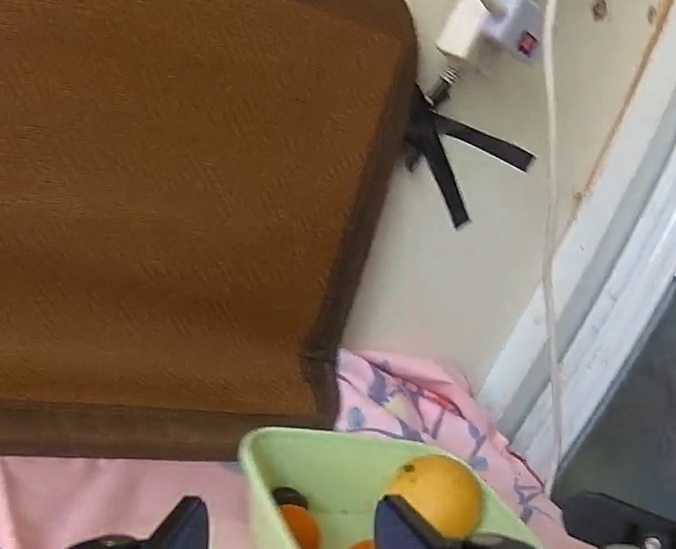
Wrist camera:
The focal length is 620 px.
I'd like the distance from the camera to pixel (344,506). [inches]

Around 15.1 in

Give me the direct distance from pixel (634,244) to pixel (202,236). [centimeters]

Around 44.5 cm

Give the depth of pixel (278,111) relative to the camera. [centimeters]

Around 40.7 cm

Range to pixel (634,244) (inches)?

Around 23.9 in

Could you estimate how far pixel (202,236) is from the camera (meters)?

Around 0.417 m

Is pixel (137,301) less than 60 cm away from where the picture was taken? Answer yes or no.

Yes

